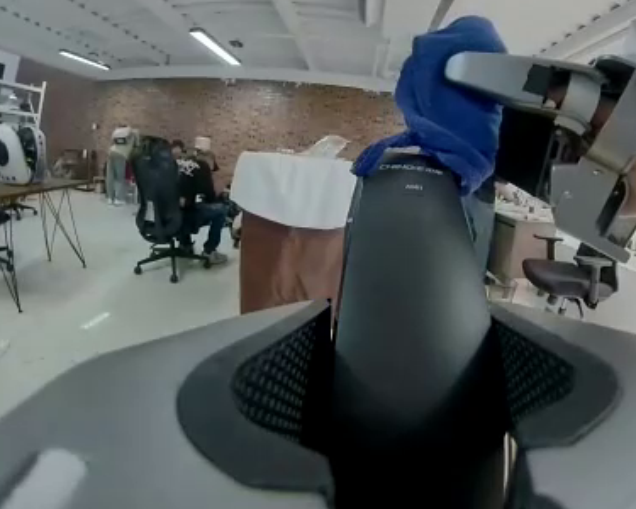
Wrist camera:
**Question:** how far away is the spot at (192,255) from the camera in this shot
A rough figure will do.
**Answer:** 2.5 m

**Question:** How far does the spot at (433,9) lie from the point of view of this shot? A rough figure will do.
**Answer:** 1.4 m

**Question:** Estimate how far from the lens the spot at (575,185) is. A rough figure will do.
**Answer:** 0.1 m

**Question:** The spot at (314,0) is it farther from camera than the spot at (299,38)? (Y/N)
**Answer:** N

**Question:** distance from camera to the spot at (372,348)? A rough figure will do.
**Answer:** 0.1 m

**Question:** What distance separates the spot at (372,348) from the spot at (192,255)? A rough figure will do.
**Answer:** 2.6 m

